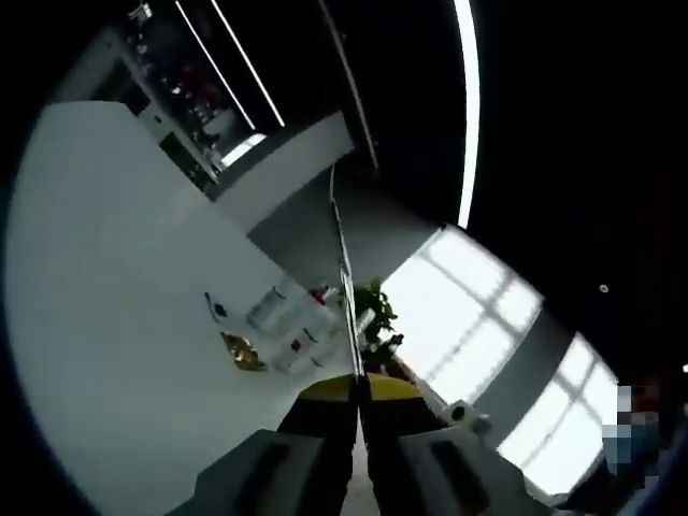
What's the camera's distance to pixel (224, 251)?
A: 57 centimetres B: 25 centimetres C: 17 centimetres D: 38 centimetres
A: 57 centimetres
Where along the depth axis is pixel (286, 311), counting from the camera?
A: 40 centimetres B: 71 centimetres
A: 40 centimetres
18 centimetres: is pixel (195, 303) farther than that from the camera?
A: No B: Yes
B: Yes
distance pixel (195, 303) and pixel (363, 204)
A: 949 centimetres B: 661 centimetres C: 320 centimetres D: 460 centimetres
C: 320 centimetres
